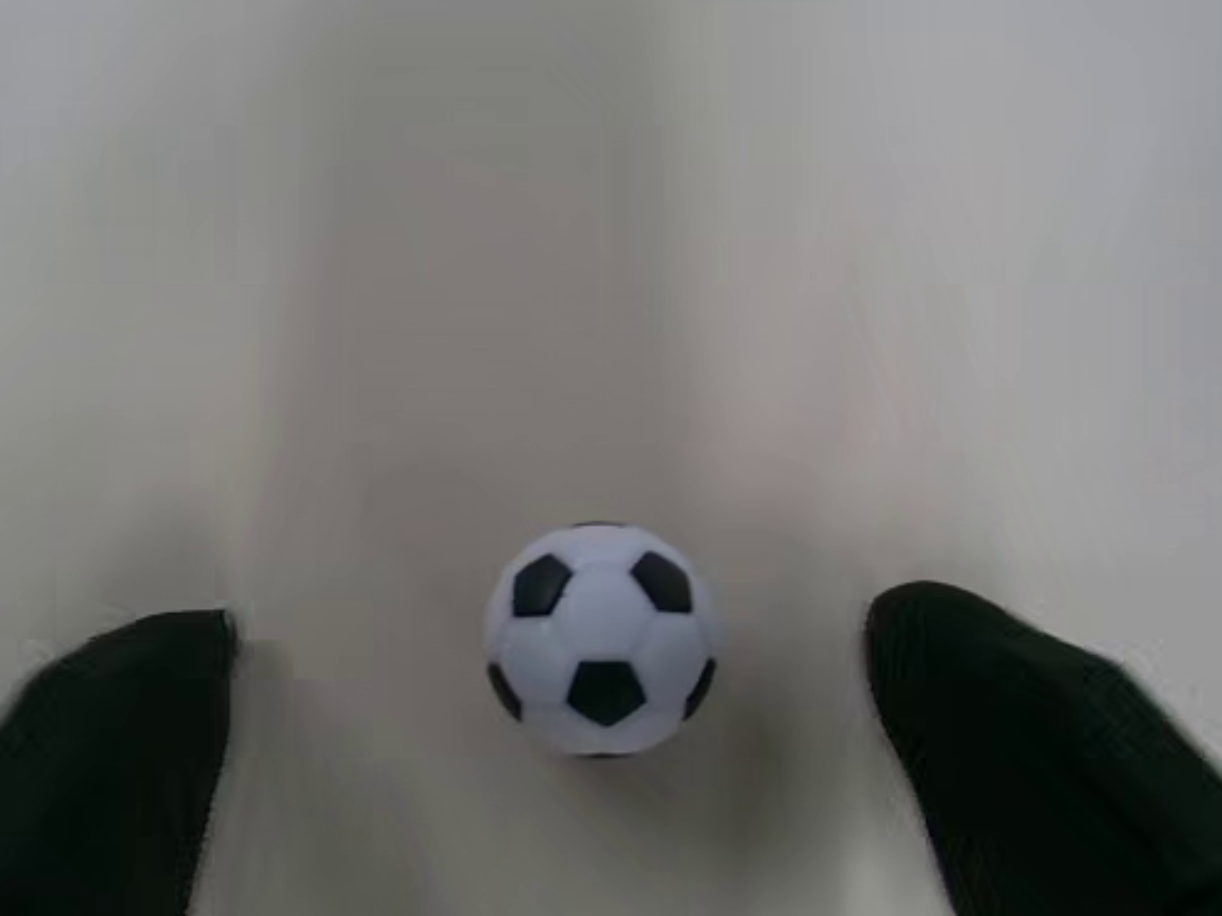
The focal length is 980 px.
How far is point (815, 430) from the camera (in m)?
0.112
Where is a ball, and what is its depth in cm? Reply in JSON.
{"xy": [598, 611], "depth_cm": 8.3}
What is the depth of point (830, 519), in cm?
10.8
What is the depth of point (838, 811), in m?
0.097
